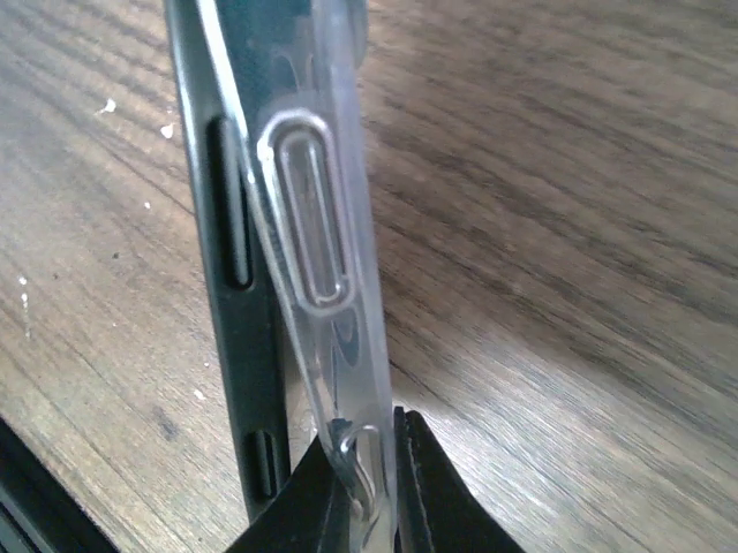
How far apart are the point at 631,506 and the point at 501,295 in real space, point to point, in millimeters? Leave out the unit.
64
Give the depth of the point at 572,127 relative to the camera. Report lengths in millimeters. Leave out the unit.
108
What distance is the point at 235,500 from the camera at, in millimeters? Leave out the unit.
180
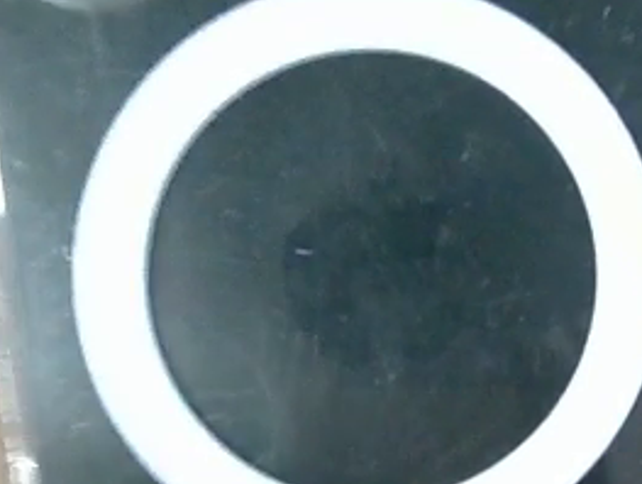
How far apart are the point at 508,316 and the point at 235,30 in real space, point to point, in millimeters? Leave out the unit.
37
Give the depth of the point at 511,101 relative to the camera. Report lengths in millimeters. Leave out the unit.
91
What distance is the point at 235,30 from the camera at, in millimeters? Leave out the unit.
93
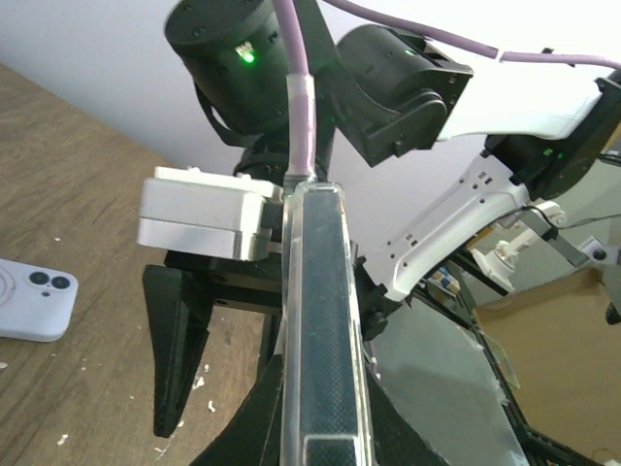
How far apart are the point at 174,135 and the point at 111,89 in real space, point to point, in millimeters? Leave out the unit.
126
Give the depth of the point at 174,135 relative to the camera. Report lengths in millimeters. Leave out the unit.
697
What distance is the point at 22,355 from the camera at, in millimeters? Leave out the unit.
315
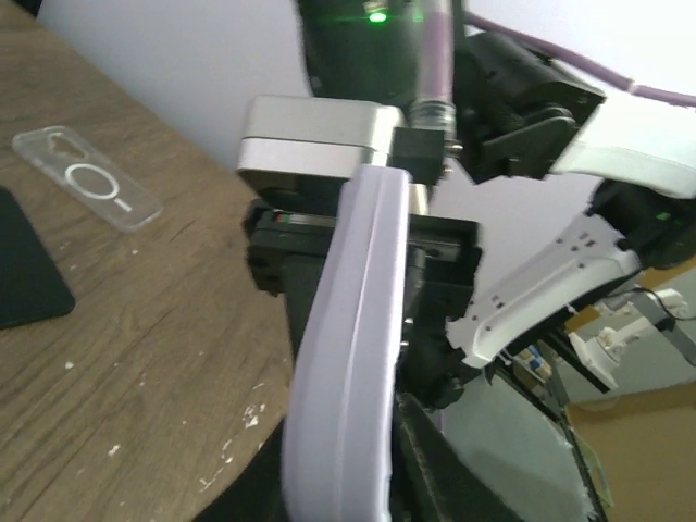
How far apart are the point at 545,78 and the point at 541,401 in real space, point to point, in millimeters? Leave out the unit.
879
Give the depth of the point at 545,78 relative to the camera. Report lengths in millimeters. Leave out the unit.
217
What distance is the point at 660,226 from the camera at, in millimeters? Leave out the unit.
378
